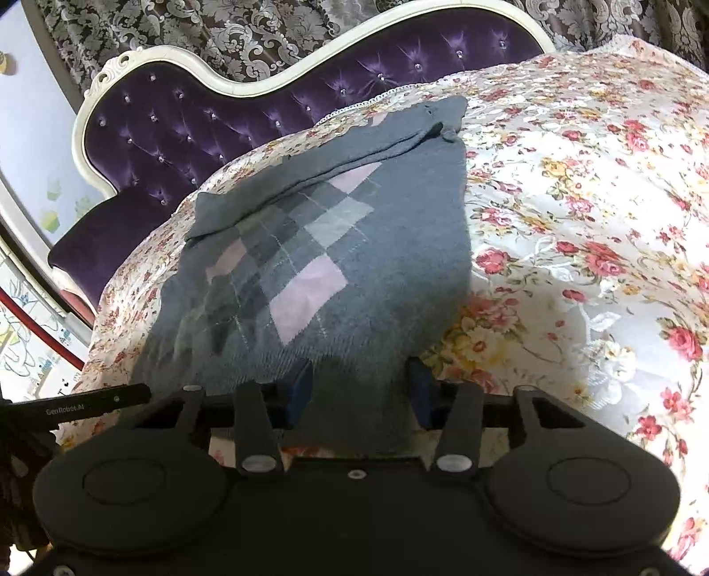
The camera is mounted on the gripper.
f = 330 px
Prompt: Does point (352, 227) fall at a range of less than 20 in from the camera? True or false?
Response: true

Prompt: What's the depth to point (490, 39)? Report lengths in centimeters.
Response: 49.5 cm

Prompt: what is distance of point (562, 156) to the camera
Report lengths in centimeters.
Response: 24.1 cm

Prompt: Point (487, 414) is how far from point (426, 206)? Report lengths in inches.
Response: 7.6 in

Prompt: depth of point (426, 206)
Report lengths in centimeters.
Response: 24.8 cm

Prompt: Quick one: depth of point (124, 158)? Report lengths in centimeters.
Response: 69.5 cm

